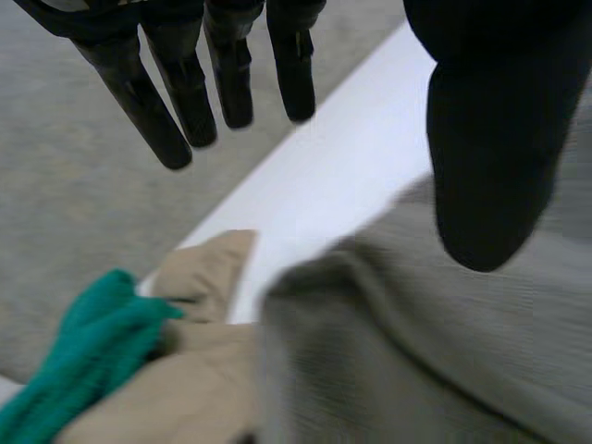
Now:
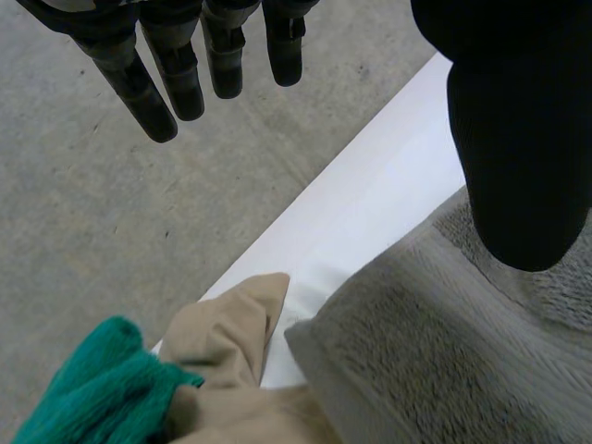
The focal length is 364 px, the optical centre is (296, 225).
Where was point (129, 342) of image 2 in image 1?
[129, 289]
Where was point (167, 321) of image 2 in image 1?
[155, 259]
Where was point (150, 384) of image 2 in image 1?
[147, 321]
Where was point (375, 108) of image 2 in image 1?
[351, 68]
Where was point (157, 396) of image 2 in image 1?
[151, 329]
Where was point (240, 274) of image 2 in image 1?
[219, 223]
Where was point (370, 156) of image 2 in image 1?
[338, 124]
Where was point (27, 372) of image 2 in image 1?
[37, 298]
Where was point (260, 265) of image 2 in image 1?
[235, 217]
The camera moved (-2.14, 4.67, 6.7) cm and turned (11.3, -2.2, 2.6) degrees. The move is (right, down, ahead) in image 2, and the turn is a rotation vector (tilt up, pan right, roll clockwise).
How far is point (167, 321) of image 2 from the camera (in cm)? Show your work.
In image 1: (155, 259)
Lens distortion: small
Corrected for the turn = (155, 259) rotated by (-11.3, 2.2, -2.6) degrees = (169, 339)
Disparity in y = 339 - 321 = 18 px
Pixels from centre = 339 - 225 = 114 px
Depth = (focal length × move down - pixels from centre × move ahead) / disparity = (364 × 4.67 - 114 × 6.7) / 18 = (1699.88 - 763.8) / 18 = 936.08 / 18 = 52.0 cm
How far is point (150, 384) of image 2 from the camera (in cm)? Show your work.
In image 1: (147, 321)
Lens distortion: small
Corrected for the turn = (147, 321) rotated by (-11.3, 2.2, -2.6) degrees = (159, 408)
Disparity in y = 408 - 384 = 24 px
Pixels from centre = 408 - 225 = 183 px
Depth = (focal length × move down - pixels from centre × move ahead) / disparity = (364 × 4.67 - 183 × 6.7) / 24 = (1699.88 - 1226.1) / 24 = 473.78 / 24 = 19.7 cm
